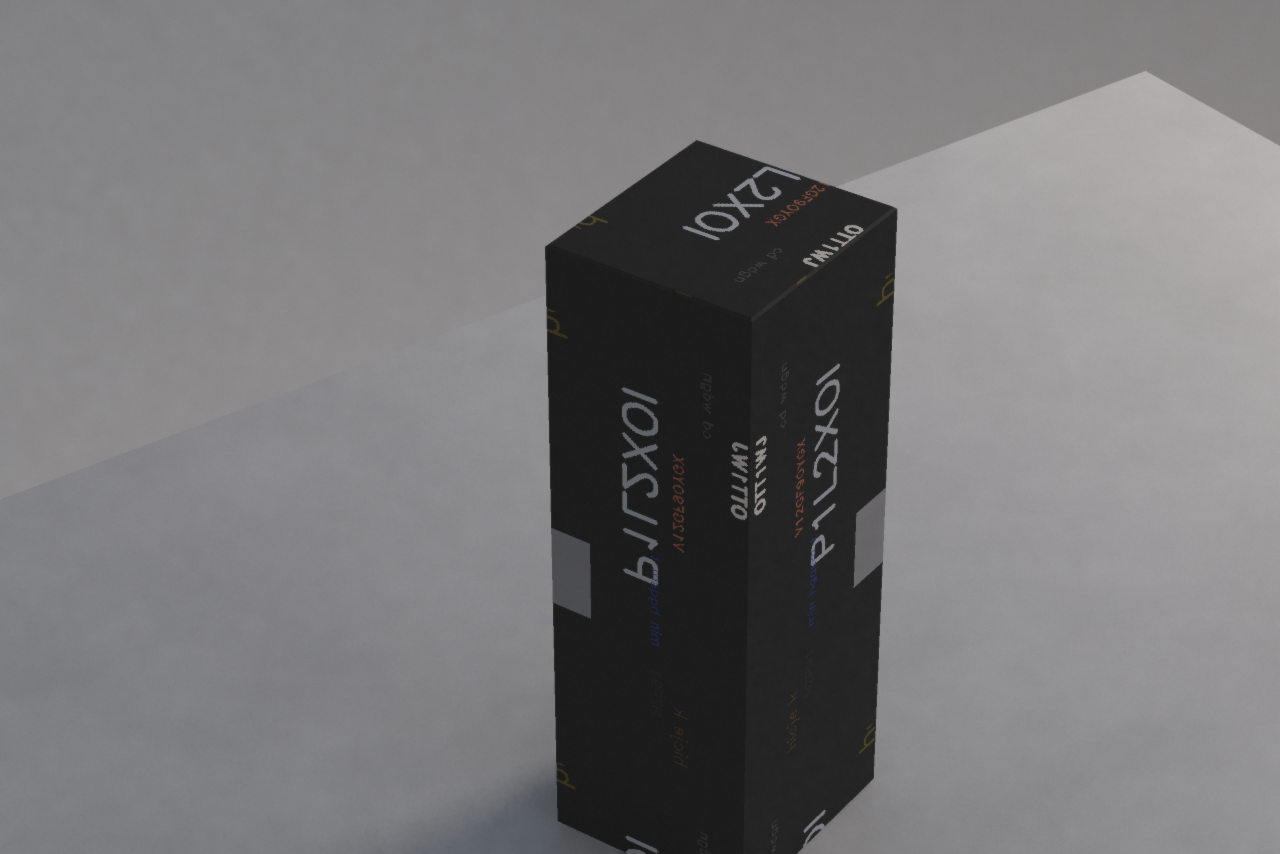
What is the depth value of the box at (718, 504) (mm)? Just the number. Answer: 979
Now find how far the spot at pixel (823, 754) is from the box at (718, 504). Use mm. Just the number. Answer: 121
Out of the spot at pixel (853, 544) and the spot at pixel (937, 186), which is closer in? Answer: spot at pixel (853, 544)
